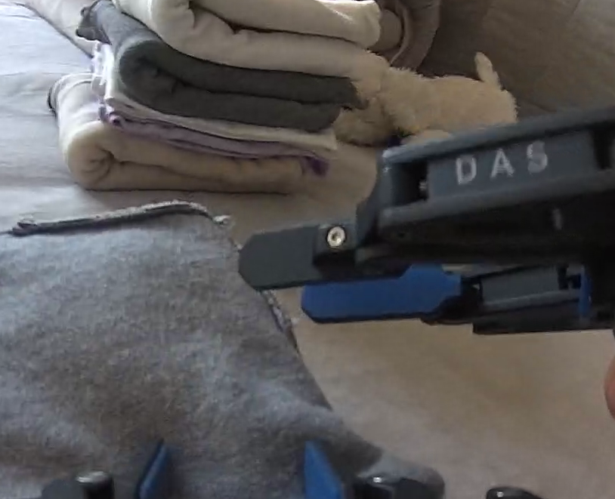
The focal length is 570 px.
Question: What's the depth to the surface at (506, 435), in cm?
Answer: 27.4 centimetres.

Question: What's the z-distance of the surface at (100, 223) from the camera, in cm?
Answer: 22.4 centimetres.

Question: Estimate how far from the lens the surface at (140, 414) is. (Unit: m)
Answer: 0.152 metres.

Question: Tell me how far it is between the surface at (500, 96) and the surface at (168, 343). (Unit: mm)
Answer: 618 millimetres.

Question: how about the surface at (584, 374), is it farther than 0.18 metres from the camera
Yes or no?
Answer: Yes.

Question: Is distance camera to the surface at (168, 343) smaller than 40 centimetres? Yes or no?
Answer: Yes.

